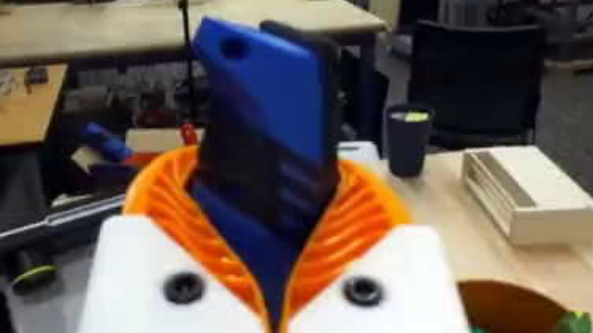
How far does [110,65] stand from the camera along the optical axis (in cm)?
248.8

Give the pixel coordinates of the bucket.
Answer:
(538, 330)

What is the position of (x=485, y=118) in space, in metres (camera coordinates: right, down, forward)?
(0.632, -0.165, 1.983)

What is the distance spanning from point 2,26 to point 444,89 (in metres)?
2.33

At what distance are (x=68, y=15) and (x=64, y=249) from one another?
322.8 centimetres

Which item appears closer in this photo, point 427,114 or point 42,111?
point 427,114

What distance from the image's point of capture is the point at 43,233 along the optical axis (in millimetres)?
284

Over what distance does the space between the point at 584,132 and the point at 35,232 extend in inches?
131.86

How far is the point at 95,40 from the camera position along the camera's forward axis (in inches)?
102.42

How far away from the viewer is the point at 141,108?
2.51 m

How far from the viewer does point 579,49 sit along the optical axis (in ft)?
14.31

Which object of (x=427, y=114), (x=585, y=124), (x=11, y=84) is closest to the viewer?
(x=427, y=114)

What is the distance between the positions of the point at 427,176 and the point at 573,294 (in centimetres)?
32.6

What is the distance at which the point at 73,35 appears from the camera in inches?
105.34

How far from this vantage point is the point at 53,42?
2588mm

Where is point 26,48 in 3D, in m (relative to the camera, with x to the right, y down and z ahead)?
(-1.215, -0.531, 2.507)

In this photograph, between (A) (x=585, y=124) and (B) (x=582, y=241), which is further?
(A) (x=585, y=124)

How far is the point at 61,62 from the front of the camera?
241.7 centimetres
